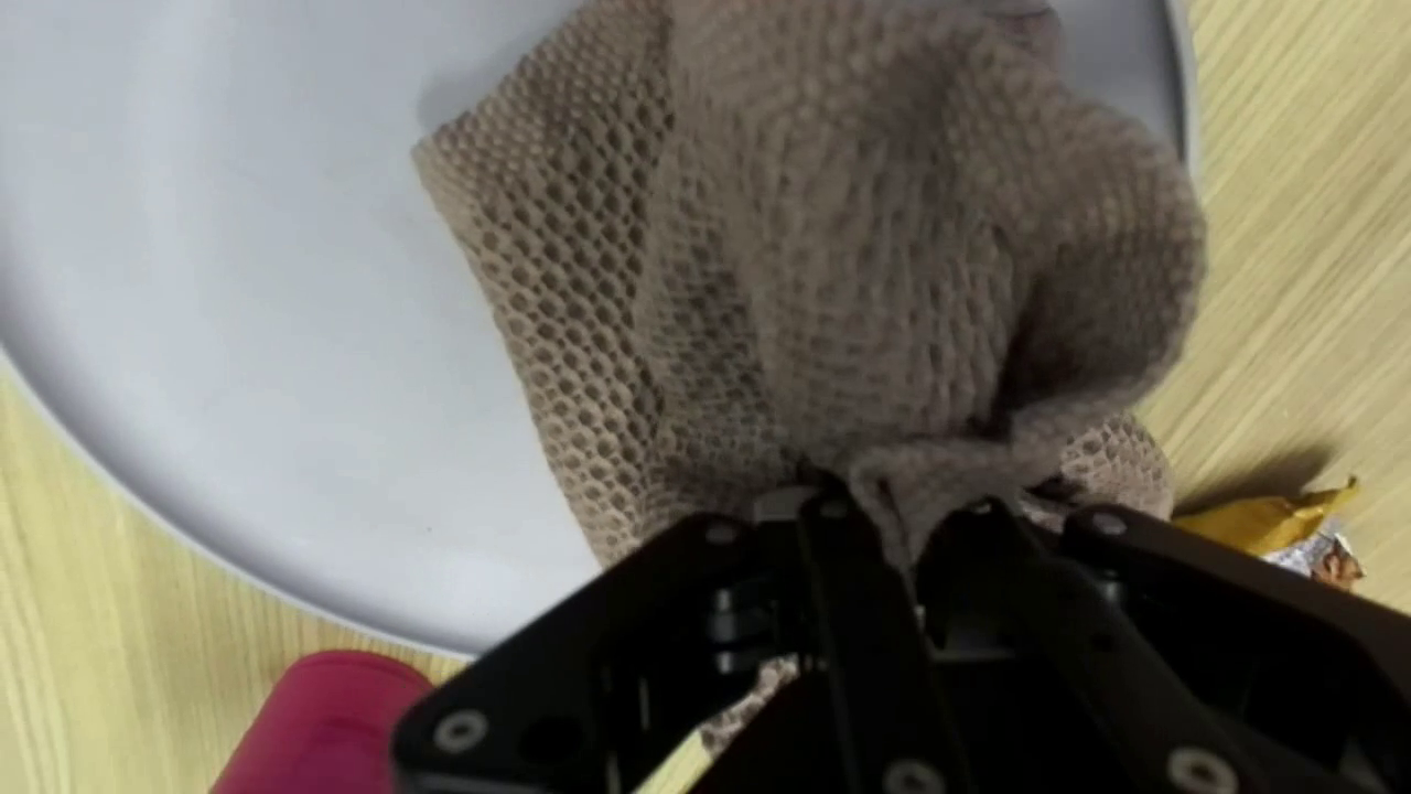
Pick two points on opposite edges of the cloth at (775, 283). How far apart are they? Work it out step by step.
Real span ≈ 12.4 cm
Opposite edges: (480, 283), (1197, 283)
Span in pixels = 1197 - 480 = 717 px
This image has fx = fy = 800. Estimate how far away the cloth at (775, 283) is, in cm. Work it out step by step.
Depth = focal length · real span / span in pixels = 800 · 12.4 / 717 = 13.8 cm
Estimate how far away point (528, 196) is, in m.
0.153
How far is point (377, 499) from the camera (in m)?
0.231
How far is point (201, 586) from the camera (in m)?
0.260
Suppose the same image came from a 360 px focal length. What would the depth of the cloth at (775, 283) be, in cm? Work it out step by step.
Depth = focal length · real span / span in pixels = 360 · 12.4 / 717 = 6.2 cm
